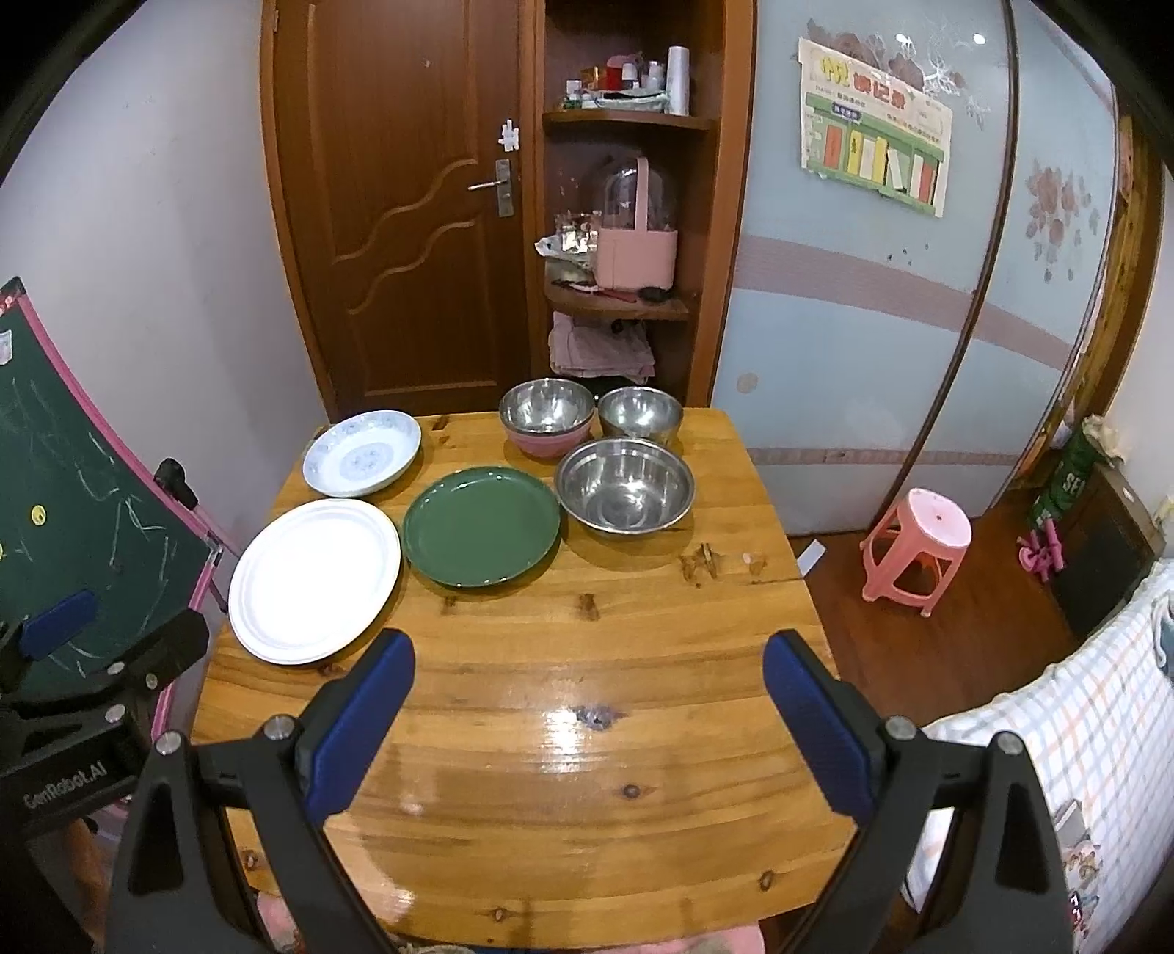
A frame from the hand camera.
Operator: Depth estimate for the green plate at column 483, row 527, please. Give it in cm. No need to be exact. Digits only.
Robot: 48
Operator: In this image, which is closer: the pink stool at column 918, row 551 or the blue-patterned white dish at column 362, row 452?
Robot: blue-patterned white dish
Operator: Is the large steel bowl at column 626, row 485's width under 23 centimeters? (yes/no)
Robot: Yes.
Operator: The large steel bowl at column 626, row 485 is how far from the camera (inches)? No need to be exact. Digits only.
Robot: 20
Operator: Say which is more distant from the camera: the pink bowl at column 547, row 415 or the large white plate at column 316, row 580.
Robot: pink bowl
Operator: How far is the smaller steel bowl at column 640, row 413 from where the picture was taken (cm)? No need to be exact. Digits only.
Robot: 58
